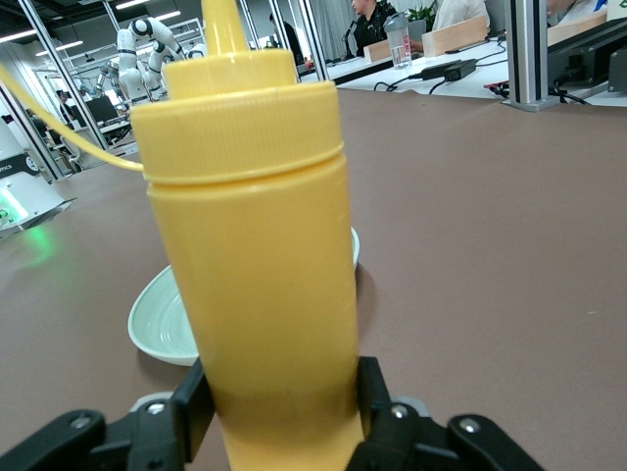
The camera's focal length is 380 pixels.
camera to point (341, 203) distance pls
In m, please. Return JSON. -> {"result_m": 0.110}
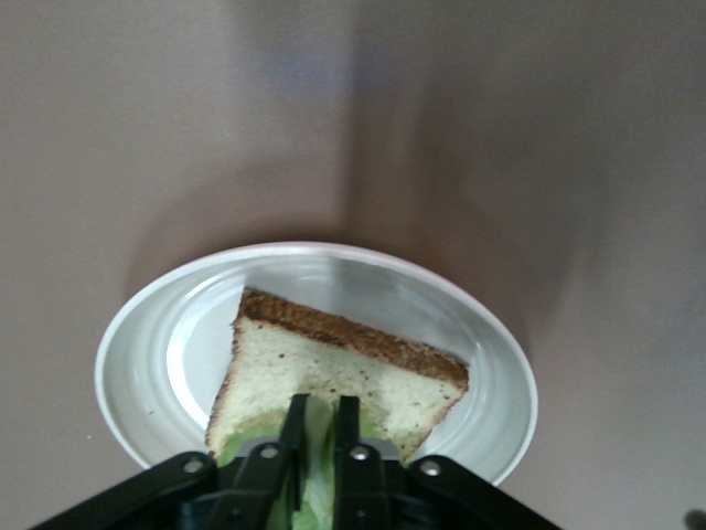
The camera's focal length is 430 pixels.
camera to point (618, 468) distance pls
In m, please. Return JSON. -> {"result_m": 0.247}
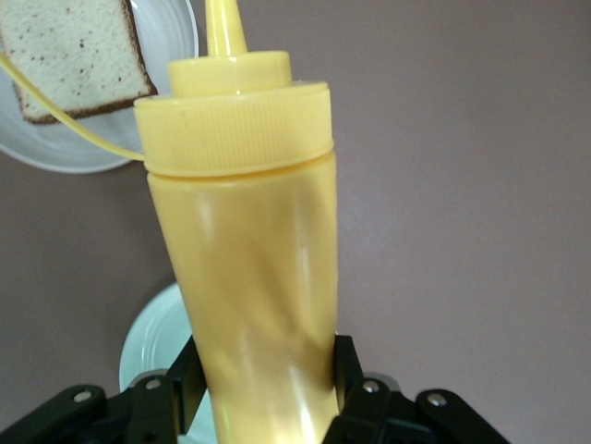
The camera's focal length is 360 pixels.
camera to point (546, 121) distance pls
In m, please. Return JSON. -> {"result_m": 0.337}
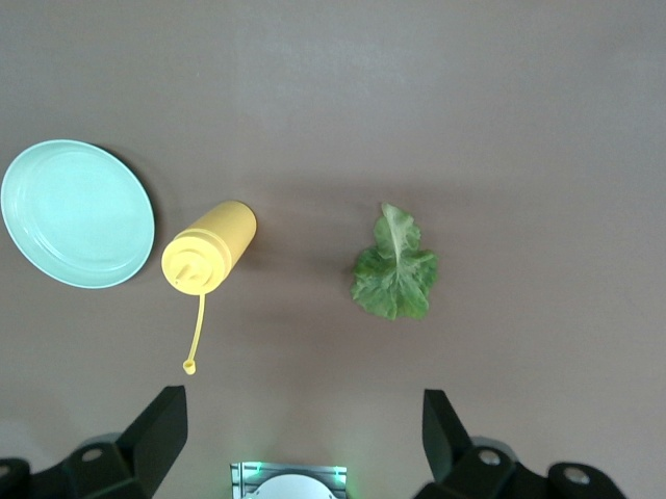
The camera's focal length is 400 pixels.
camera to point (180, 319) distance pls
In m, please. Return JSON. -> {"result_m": 0.598}
